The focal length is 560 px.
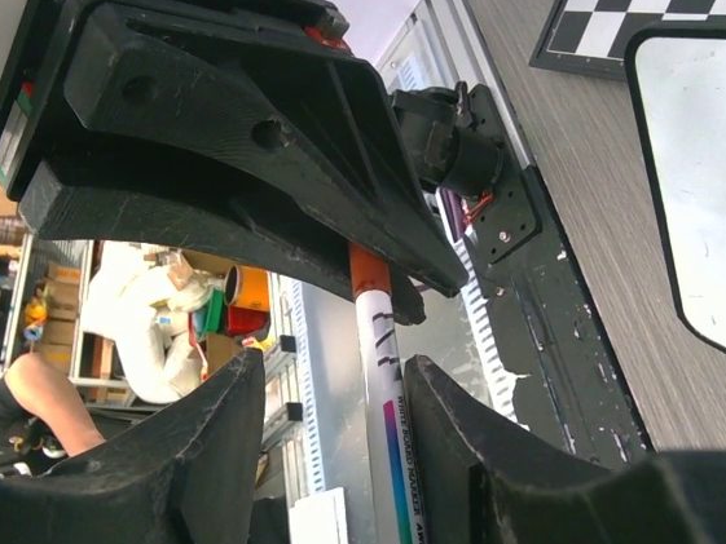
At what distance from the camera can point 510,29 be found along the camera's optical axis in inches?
23.69

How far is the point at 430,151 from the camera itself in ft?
1.644

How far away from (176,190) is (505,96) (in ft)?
1.683

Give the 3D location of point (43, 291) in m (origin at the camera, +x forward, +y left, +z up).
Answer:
(3.592, 2.102, -0.128)

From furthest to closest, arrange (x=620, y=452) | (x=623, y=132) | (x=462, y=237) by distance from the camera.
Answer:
(x=462, y=237) → (x=623, y=132) → (x=620, y=452)

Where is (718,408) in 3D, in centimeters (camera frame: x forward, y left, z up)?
(36.4, -23.1, -8.9)

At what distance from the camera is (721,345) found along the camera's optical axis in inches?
13.65

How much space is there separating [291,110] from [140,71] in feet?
0.182

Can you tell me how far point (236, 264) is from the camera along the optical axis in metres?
3.019

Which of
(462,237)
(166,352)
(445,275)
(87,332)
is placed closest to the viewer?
(445,275)

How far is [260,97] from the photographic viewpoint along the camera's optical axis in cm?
13.0

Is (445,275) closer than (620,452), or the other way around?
(445,275)

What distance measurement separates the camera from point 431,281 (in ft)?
0.557

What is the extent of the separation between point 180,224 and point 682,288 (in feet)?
1.026

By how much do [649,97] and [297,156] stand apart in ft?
0.676

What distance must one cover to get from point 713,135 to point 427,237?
16.2 cm

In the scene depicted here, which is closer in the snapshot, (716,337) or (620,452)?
(716,337)

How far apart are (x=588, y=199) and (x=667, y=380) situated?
6.46 inches

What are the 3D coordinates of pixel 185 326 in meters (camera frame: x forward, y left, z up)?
(3.190, 1.024, -0.315)

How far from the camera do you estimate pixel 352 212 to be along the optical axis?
15.4cm

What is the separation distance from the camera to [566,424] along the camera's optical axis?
0.458 meters

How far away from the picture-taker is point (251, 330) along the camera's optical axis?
3010mm

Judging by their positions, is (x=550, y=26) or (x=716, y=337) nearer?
(x=716, y=337)
